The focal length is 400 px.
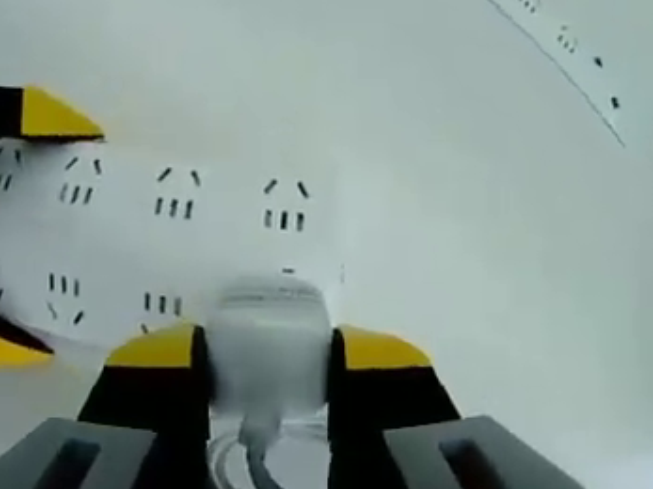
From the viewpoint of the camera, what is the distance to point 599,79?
234mm

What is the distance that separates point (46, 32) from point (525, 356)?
347 millimetres

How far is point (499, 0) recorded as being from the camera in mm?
219

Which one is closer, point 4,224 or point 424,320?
point 4,224

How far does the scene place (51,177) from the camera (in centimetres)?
14.4

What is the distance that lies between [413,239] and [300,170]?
0.222ft

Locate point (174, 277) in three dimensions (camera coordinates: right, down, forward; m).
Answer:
(-0.060, 0.015, 0.152)

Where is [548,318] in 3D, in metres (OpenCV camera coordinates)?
(0.137, 0.052, 0.217)

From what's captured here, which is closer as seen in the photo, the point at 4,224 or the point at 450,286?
the point at 4,224

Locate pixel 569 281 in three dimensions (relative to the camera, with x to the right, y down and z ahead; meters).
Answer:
(0.155, 0.031, 0.221)

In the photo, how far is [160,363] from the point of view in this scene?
0.085 meters

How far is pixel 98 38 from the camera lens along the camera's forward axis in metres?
0.173

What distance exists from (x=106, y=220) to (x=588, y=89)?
314mm

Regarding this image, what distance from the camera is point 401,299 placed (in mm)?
200

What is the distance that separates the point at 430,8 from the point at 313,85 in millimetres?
96

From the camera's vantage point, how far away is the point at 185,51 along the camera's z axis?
182 mm

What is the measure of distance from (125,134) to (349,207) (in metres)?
0.120

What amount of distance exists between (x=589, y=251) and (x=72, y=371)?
0.313m

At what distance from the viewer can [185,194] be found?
0.158 m

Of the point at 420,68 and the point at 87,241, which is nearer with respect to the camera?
the point at 87,241

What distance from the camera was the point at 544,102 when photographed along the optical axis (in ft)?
0.726
